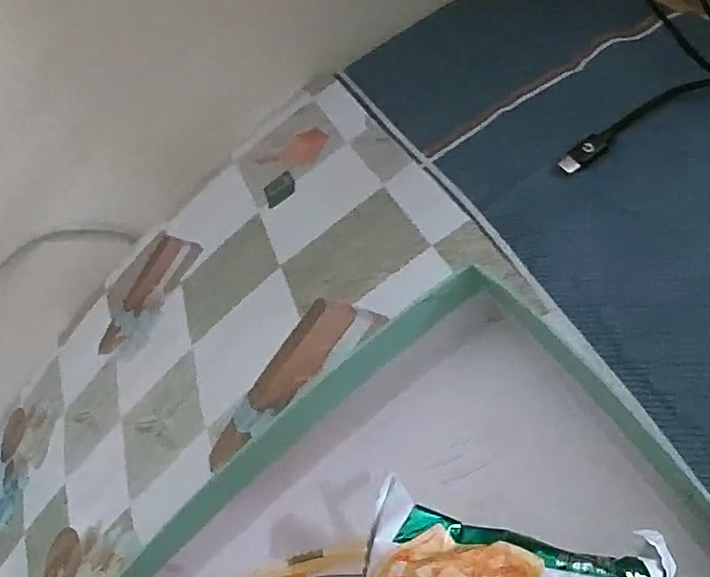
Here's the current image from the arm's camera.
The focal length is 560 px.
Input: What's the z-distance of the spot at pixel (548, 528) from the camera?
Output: ~14.8cm
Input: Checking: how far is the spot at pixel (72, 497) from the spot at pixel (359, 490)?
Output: ~22.0cm
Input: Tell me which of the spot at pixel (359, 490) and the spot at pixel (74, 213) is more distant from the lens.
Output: the spot at pixel (74, 213)
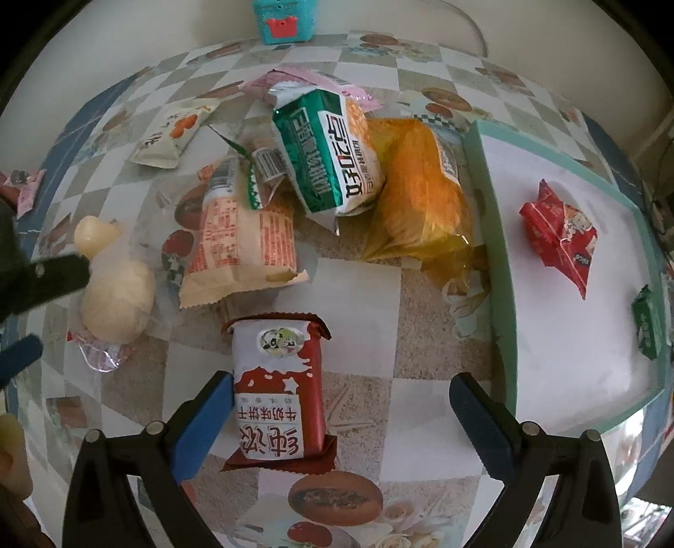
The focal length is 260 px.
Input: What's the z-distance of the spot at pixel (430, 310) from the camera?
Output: ~13.8cm
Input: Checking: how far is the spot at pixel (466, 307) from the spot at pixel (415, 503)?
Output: ~12.1cm
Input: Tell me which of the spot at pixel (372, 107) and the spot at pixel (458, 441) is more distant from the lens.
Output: the spot at pixel (372, 107)
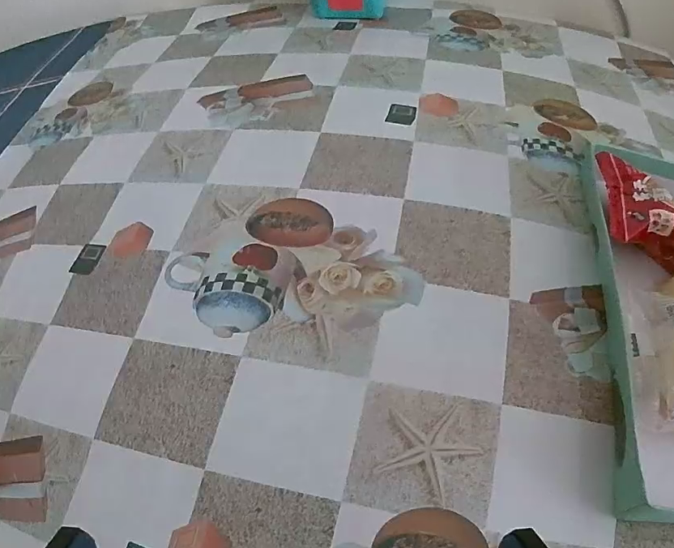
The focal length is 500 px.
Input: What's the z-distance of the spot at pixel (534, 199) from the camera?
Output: ~30.3cm
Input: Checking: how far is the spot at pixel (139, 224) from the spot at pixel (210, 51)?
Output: ~24.0cm
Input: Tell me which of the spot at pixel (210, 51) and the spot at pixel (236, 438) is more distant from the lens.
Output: the spot at pixel (210, 51)
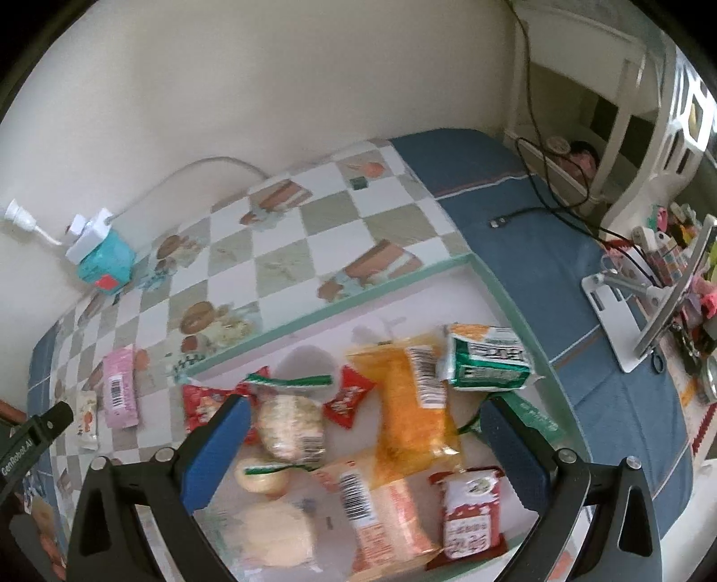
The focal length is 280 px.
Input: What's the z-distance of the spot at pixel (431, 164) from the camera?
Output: ~33.4cm
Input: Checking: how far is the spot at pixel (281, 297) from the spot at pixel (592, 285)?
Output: ~33.0cm
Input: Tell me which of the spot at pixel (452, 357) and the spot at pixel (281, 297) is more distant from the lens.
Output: the spot at pixel (281, 297)
